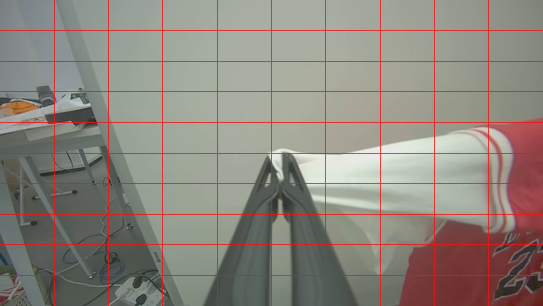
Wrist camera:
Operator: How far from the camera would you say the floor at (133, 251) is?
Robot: Approx. 112.3 cm
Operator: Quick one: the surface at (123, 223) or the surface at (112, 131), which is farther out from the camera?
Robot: The surface at (123, 223)
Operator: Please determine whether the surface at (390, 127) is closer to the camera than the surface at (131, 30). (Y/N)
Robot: N
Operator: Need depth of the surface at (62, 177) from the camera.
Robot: Approx. 223.5 cm
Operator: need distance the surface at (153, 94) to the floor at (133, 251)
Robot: Approx. 116.9 cm
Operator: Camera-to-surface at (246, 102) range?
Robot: Approx. 37.4 cm
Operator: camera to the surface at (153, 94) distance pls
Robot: Approx. 35.5 cm
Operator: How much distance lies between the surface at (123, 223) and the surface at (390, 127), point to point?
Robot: Approx. 166.5 cm
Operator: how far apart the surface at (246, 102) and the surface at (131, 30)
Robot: Approx. 21.0 cm
